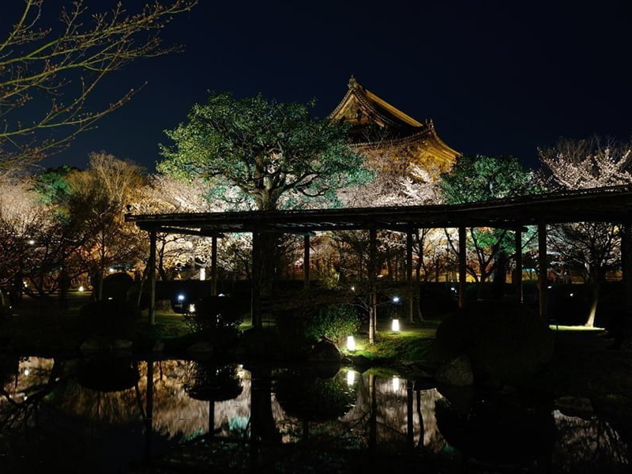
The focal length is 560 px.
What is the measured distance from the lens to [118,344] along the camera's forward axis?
16876mm

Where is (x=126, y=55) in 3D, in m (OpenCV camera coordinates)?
(-1.91, -1.84, 5.75)

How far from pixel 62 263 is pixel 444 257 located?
1959 centimetres

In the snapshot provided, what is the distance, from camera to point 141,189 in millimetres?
31119

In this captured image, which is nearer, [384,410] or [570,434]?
[570,434]

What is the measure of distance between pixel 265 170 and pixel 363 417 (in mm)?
13185

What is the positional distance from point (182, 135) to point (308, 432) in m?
14.7

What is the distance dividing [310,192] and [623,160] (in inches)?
502

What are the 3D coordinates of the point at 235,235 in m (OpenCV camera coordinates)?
(-3.61, -0.05, 25.52)

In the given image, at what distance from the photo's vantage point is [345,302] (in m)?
15.4

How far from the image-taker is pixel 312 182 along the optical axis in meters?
22.0

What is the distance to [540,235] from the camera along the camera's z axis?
42.9ft

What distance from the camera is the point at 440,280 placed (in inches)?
1574

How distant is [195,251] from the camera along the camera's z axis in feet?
93.4

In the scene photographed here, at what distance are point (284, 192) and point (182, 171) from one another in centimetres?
430

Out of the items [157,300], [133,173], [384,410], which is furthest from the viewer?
[133,173]

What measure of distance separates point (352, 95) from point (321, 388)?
3030cm

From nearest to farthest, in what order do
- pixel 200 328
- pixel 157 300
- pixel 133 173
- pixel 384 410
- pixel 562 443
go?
pixel 562 443
pixel 384 410
pixel 200 328
pixel 157 300
pixel 133 173

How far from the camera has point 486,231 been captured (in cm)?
2096

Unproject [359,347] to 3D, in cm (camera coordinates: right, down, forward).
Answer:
(119, 298, 1523)

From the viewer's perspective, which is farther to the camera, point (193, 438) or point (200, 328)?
point (200, 328)

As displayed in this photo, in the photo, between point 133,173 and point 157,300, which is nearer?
point 157,300

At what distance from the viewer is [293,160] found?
824 inches
